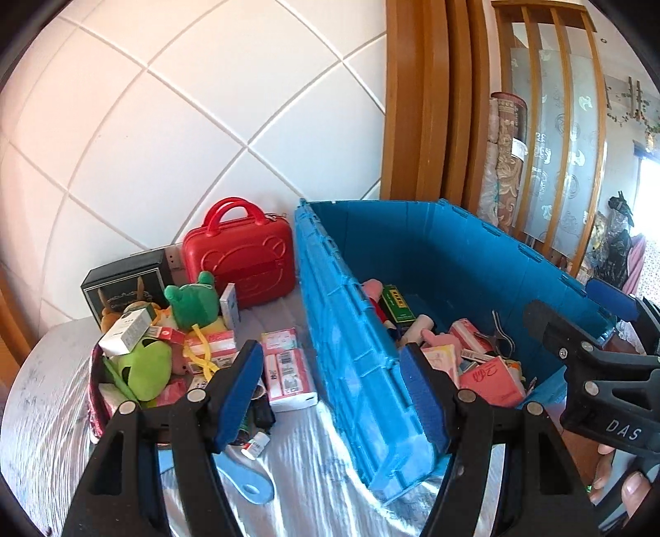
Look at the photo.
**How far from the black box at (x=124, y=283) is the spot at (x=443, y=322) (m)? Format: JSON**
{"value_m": 0.836}

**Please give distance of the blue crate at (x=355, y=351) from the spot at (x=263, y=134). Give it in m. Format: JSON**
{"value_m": 0.642}

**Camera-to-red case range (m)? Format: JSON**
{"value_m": 0.577}

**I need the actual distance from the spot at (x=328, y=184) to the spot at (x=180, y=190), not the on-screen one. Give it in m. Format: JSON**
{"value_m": 0.448}

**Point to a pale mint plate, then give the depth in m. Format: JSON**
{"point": null, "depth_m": null}

